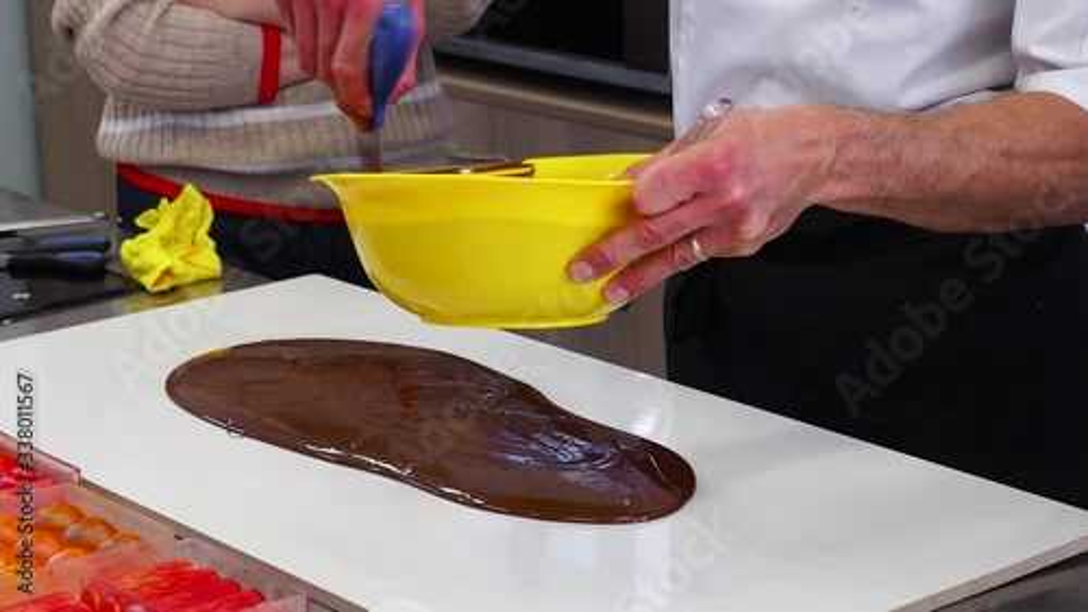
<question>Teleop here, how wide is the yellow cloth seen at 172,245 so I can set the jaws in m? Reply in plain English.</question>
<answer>0.08 meters</answer>
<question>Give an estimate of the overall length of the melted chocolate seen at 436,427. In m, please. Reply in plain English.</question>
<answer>Roughly 0.35 meters.</answer>
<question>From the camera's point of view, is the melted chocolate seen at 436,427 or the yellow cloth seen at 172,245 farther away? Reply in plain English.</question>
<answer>The yellow cloth is farther.</answer>
